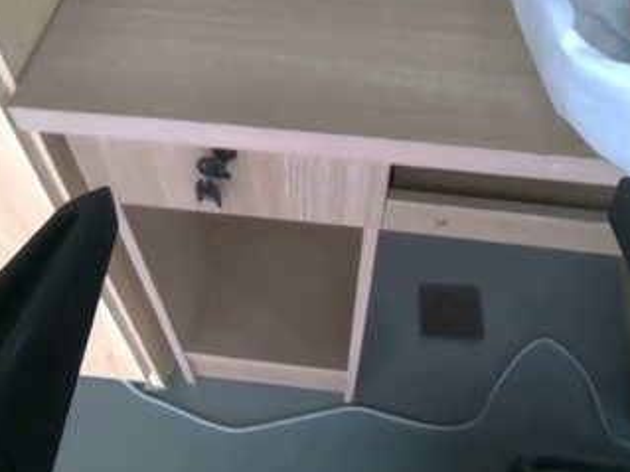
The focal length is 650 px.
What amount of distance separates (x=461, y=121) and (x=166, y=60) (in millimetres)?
238

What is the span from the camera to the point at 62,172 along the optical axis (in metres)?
0.576

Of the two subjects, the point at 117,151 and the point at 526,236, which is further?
the point at 526,236

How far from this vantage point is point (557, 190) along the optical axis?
1.857 feet

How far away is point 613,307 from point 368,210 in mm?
754

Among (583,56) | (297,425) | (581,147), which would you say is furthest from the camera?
(297,425)

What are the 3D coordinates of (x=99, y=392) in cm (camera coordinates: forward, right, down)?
(105.5, -34.9, 25.5)

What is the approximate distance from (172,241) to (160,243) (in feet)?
0.156

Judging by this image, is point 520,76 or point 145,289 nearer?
point 520,76

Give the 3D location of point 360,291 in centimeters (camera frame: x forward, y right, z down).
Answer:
(73.7, 5.1, 6.3)

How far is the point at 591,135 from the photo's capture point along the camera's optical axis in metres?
0.447

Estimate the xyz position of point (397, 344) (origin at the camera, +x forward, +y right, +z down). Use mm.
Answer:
(1108, 140, 184)

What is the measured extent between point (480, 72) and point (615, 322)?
0.771m

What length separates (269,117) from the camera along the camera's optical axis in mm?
492

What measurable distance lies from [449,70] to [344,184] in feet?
0.409

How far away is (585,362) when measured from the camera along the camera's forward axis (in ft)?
3.585

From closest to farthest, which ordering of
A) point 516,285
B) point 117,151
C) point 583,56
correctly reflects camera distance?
point 583,56 < point 117,151 < point 516,285

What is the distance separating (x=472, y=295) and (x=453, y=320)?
2.53 inches

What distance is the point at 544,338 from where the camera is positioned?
111.5 centimetres

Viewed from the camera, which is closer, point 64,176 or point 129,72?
point 129,72

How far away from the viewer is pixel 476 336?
1116 millimetres

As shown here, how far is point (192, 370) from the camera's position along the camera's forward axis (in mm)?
1027

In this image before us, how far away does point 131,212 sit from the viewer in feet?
2.192
